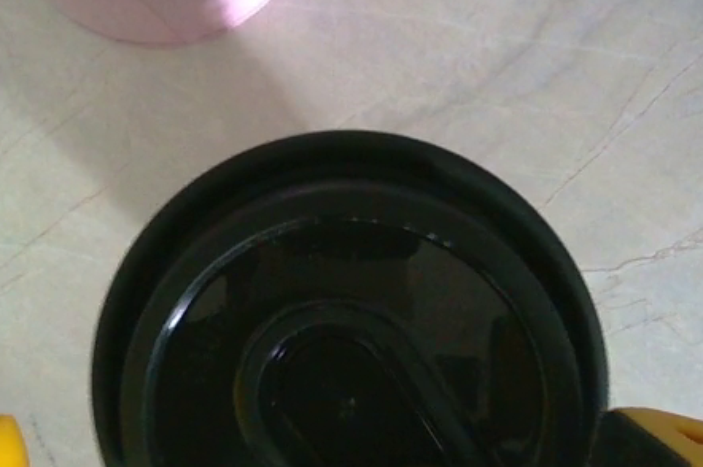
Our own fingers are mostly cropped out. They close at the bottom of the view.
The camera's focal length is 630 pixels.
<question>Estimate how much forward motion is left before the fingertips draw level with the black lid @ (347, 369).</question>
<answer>15 millimeters.</answer>
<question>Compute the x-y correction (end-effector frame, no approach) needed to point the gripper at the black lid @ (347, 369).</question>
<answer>6 millimeters right; 3 millimeters up.</answer>
